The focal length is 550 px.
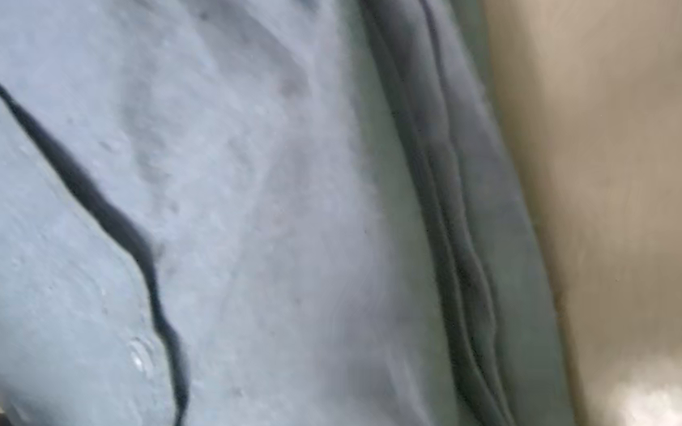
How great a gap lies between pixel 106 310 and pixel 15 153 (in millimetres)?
49

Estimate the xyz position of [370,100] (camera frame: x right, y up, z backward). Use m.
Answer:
(0.006, 0.019, -0.102)

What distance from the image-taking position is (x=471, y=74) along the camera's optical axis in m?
0.10

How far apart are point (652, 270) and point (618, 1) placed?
0.04 m

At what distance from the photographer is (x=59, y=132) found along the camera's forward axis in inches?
6.23

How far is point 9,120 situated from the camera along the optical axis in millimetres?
177

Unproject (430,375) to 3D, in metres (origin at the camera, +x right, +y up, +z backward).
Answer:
(0.018, -0.030, -0.105)

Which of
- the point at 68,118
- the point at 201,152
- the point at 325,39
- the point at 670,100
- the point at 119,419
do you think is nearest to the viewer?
the point at 670,100

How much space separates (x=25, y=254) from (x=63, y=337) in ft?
0.10

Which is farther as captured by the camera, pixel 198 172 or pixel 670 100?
pixel 198 172

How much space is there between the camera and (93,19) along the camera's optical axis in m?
0.13

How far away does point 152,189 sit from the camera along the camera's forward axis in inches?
5.46

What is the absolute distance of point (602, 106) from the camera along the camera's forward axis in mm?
87

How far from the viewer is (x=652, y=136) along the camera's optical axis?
0.08 metres

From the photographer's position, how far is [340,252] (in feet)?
0.36

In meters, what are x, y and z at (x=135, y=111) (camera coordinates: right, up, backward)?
(-0.042, 0.020, -0.132)

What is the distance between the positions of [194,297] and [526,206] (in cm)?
8.4

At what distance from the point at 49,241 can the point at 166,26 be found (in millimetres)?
100

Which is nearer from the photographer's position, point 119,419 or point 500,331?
point 500,331

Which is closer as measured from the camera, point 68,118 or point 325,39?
point 325,39

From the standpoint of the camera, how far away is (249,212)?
0.393ft

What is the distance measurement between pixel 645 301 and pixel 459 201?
3.8cm

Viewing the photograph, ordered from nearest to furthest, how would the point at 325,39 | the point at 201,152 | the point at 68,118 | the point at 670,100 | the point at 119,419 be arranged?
the point at 670,100 → the point at 325,39 → the point at 201,152 → the point at 68,118 → the point at 119,419
